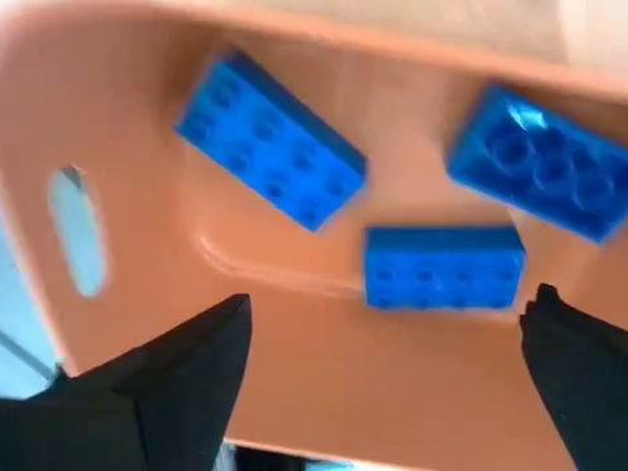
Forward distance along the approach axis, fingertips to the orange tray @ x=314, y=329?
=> 6.8 cm
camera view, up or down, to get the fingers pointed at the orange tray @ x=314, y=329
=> down
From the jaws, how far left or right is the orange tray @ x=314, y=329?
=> 2.3 cm to the left
